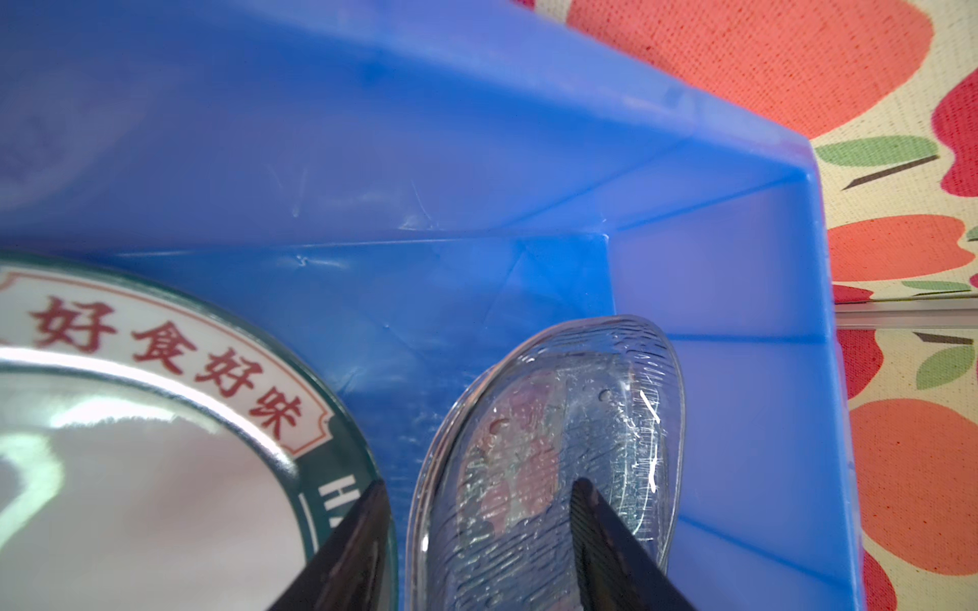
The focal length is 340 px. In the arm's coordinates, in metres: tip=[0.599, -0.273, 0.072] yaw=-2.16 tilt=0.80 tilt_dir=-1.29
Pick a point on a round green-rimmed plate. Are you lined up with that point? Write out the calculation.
Round green-rimmed plate: pixel (164, 418)
Going straight down, the gripper lands at: (413, 452)
Error right in the image: about -0.072 m
Error up in the image: about 0.022 m
Image right, in the arm's axes = (cos(yaw), sin(yaw)) = (cos(-2.16), sin(-2.16)) = (-0.556, -0.831)
Image up, in the arm's axes = (-sin(yaw), cos(yaw)) = (0.831, -0.556)
Move = error right * image right + error up * image up = -0.072 * (-0.556, -0.831) + 0.022 * (0.831, -0.556) = (0.058, 0.048) m
Goal = tip + move = (0.599, -0.273) + (0.058, 0.048) = (0.657, -0.225) m
Distance to move = sqrt(0.058^2 + 0.048^2) = 0.075 m
Lined up (within 0.02 m)? 0.075 >= 0.02, so no
